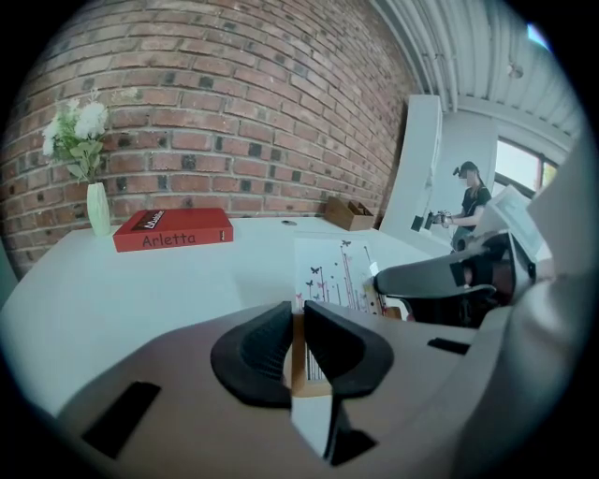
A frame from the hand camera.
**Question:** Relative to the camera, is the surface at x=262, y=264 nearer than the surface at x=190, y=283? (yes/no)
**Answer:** No

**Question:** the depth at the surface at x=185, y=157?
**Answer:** 0.286 m

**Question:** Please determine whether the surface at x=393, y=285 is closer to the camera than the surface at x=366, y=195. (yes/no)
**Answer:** Yes

